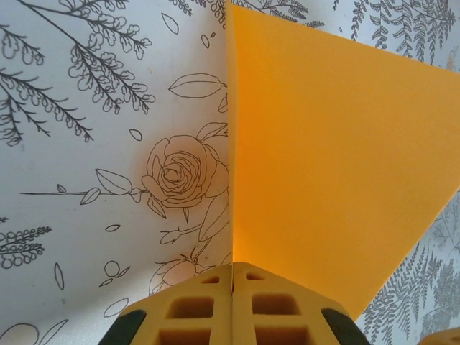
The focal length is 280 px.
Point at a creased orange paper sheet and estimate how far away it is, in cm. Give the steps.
Location: (346, 129)
Opposite edges: (232, 141), (442, 207)
Apparent span = sqrt((442 - 232)^2 + (207 - 141)^2) = 220 px
Physical span ≈ 7.8 cm
Depth = focal length * physical span / apparent span = 280 * 7.8 / 220 = 9.9 cm
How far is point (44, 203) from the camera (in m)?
0.08
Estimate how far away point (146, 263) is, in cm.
9.7
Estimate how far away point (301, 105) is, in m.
0.10
